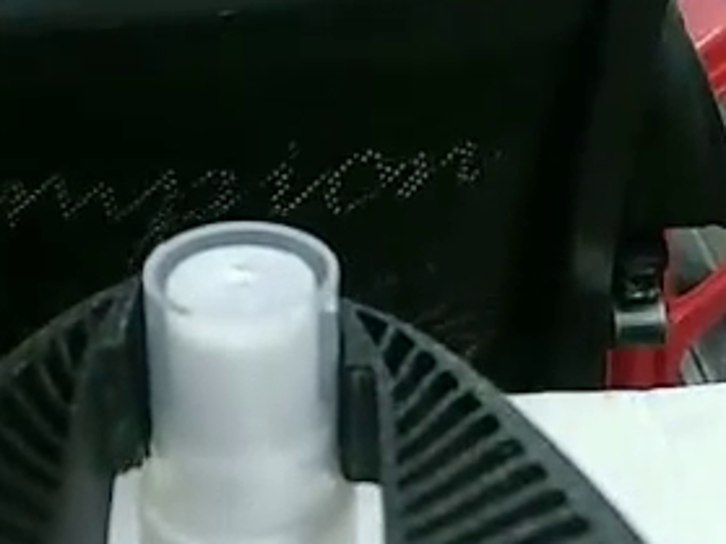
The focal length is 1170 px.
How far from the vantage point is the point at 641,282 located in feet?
2.182

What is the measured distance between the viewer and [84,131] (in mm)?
461

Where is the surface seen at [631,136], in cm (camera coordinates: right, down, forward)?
(12.3, -6.2, 54.0)

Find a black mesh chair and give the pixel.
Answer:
(238, 115)

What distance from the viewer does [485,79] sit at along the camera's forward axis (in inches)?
18.78

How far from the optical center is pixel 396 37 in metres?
0.447

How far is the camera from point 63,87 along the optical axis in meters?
0.442

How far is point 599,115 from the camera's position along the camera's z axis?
0.521m

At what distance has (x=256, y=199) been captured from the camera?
501 millimetres

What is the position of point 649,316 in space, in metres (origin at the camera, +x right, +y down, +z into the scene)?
(0.160, 0.024, 0.668)

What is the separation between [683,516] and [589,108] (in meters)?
0.193

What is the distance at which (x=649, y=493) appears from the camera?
1.340 ft
